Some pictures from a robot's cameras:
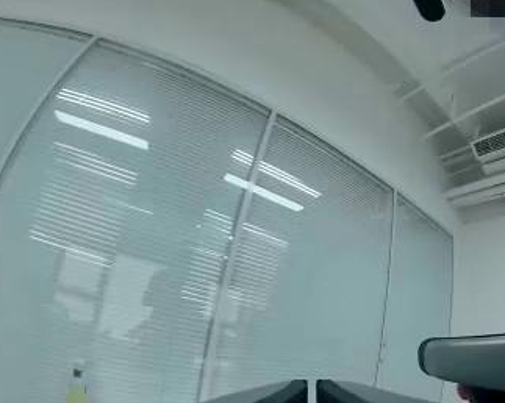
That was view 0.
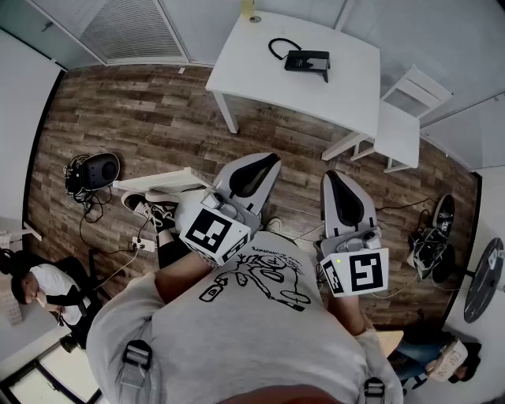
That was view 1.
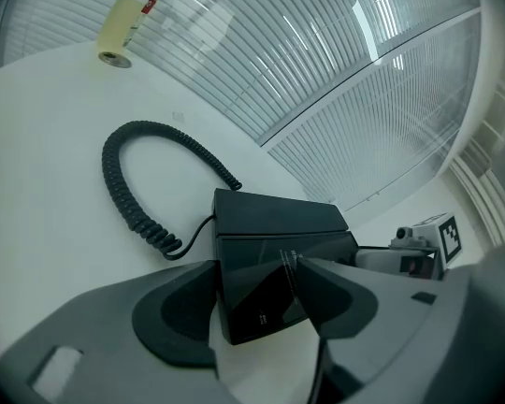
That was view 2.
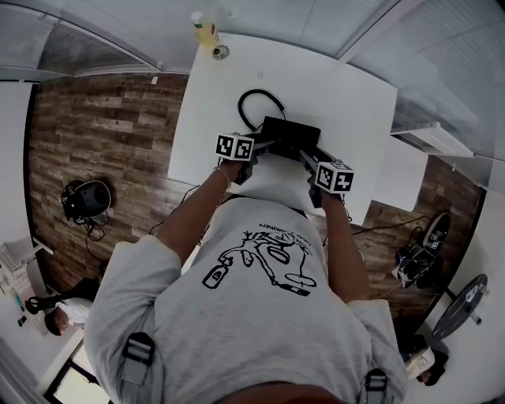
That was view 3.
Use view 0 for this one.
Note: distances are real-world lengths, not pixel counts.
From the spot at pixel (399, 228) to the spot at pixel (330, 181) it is 0.7 m.
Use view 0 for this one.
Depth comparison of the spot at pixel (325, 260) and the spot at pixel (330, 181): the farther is the spot at pixel (330, 181).
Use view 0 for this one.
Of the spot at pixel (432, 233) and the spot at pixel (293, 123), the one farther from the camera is the spot at pixel (432, 233).
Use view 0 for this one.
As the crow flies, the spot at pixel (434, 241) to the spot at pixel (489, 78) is 1.7 m.
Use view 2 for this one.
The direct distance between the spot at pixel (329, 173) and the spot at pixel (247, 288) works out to 0.8 m.
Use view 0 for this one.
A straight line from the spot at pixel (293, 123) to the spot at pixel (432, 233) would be 1.6 m long.
